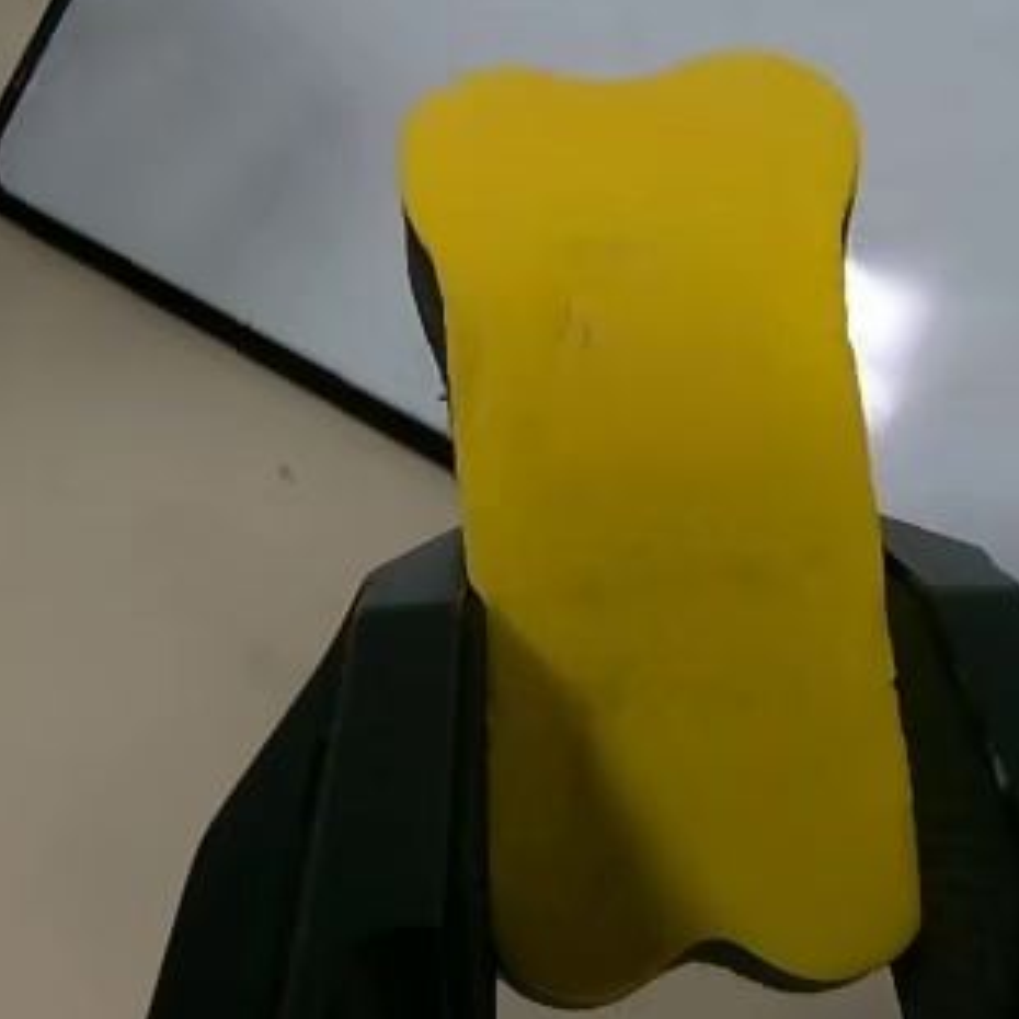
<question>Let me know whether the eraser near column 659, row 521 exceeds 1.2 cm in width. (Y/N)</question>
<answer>Y</answer>
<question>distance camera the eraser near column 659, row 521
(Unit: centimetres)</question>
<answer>That's 8.2 cm.</answer>
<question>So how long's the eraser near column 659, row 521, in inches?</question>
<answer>Around 2.3 in, longest side.</answer>
